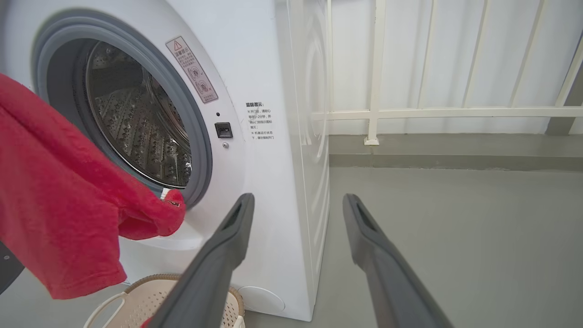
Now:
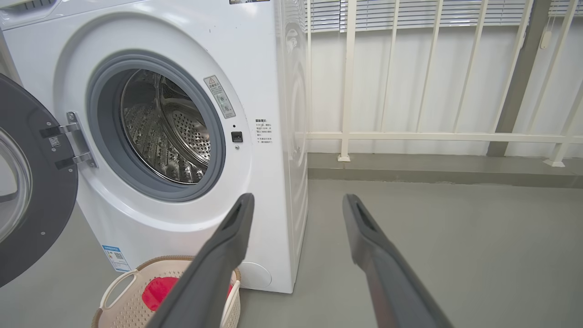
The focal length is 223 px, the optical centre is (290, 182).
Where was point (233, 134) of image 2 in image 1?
[218, 126]
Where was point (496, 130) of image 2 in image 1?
[565, 103]
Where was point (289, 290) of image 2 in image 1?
[308, 318]
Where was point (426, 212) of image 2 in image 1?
[476, 209]
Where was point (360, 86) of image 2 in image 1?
[391, 53]
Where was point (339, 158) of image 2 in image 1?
[365, 142]
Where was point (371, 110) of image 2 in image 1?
[405, 83]
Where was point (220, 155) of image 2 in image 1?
[204, 156]
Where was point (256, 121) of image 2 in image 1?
[247, 106]
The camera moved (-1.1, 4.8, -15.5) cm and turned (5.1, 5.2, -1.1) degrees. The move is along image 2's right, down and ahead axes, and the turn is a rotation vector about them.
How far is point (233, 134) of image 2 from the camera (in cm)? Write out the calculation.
Match in image 1: (218, 126)
Lens distortion: small
With the camera's turn undone = (218, 126) rotated by (-5.1, -5.2, 1.1) degrees = (197, 144)
Shift in x = 197 - 233 = -36 px
Pixels from centre = 197 - 290 = -93 px
Depth = (focal length * move right - pixels from centre * move ahead) / shift = (223 * (-1.1) - (-93) * (-15.5)) / (-36) = (-245.3 - 1441.5) / (-36) = -1686.8 / (-36) = 46.9 cm
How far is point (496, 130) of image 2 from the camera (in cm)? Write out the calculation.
Match in image 1: (565, 103)
Lens distortion: too large to triangulate
Depth by eye ≈ 127.2 cm
